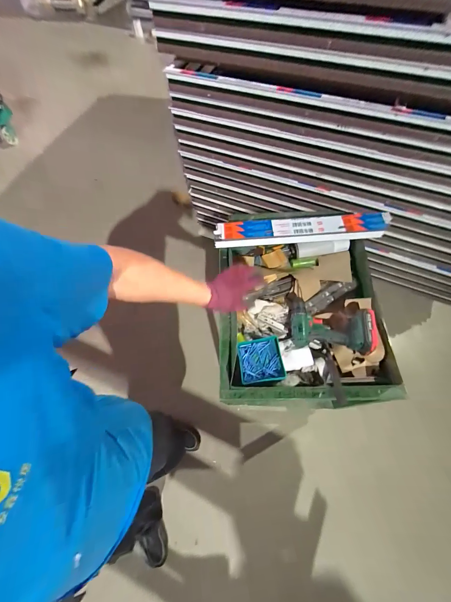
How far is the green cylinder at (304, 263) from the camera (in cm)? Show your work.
Edges: (291, 264), (318, 262)
Physical size ≈ 9.9 cm
Apparent size = √((318 − 291)² + (264 − 262)²) = 27 px
Focal length ≈ 250 px
Distance from the camera = focal length × physical size / apparent size = 250 × 9.9 / 27 = 91.7 cm
